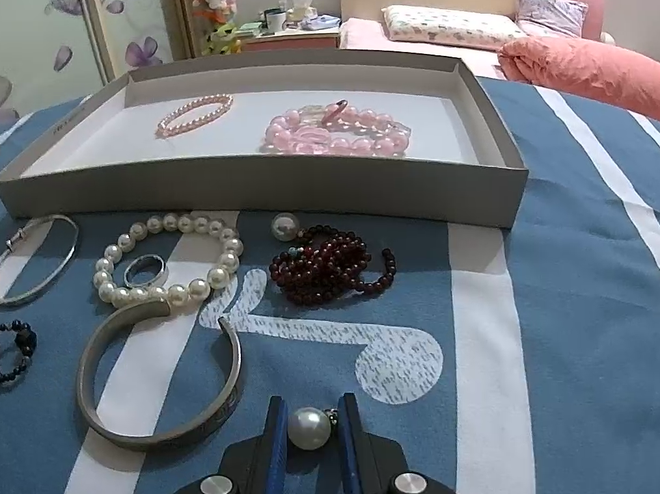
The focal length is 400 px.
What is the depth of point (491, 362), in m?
0.138
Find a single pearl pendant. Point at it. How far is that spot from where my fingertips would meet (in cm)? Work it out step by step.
Where the fingertips would meet: at (316, 418), depth ≈ 12.9 cm
Single pearl pendant: at (309, 429), depth ≈ 11.7 cm
Forward = object depth - fingertip depth = 11.7 - 12.9 = -1.2 cm
Right of the fingertips ≈ -0.2 cm
Down from the fingertips ≈ 0.0 cm
Distance = √(forward² + right² + down²) = √((-1.2)² + (-0.2)² + 0.0²) = 1.2 cm
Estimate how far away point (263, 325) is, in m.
0.156
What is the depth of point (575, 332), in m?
0.142
